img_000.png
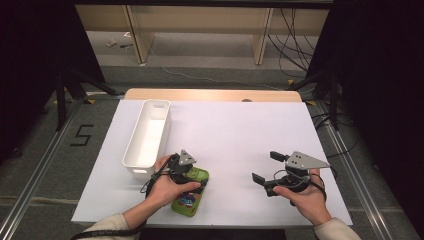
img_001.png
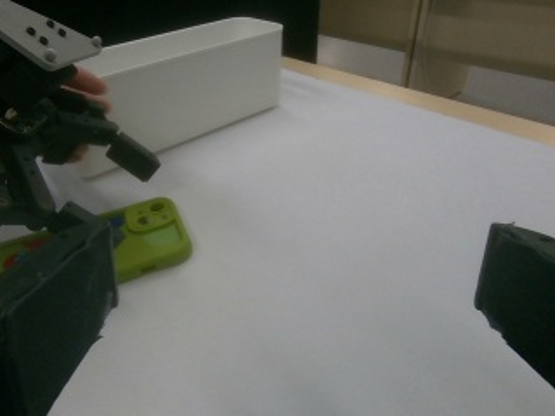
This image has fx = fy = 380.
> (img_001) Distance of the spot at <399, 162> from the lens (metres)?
Around 0.372 meters.
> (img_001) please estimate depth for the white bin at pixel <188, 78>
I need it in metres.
Around 0.377 meters.
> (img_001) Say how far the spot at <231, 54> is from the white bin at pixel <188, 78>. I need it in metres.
Around 0.056 meters.
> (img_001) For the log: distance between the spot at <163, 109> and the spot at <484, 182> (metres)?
Around 0.309 meters.
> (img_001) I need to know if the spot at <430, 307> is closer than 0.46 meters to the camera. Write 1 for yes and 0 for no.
1
